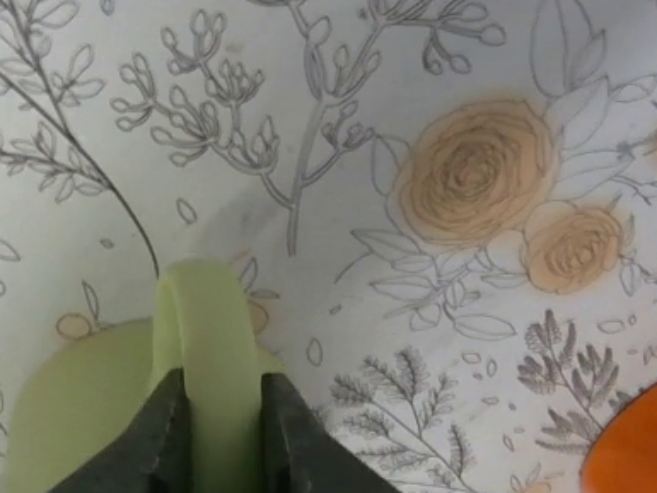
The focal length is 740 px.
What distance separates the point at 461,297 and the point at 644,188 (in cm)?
5.2

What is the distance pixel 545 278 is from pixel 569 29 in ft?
0.223

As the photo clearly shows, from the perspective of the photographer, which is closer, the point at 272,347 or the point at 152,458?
the point at 152,458

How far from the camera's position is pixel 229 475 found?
10.9 cm

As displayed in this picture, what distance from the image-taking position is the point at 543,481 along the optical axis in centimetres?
26.1

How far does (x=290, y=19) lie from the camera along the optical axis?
0.147m

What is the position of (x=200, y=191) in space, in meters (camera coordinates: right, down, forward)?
(-0.029, -0.012, 0.163)

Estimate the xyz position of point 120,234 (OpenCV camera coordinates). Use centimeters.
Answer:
(-4.7, -0.3, 16.3)

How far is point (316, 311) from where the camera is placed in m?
0.191

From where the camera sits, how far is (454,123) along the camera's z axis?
171mm

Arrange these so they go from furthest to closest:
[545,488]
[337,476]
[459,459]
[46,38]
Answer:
[545,488]
[459,459]
[46,38]
[337,476]

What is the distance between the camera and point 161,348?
0.151 meters

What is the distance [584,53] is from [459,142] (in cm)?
3.1

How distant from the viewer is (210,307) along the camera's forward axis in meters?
0.127

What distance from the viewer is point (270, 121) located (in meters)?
0.158

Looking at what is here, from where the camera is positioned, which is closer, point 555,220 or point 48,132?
point 48,132

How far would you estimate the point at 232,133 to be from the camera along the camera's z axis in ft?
0.517

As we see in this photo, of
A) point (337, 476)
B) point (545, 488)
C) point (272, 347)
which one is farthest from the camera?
point (545, 488)

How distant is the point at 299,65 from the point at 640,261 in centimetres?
11.5

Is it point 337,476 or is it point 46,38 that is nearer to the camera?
point 337,476

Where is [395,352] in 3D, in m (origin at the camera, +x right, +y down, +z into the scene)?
(0.018, 0.029, 0.207)

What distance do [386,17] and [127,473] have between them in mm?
106

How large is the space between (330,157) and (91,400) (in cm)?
7.6
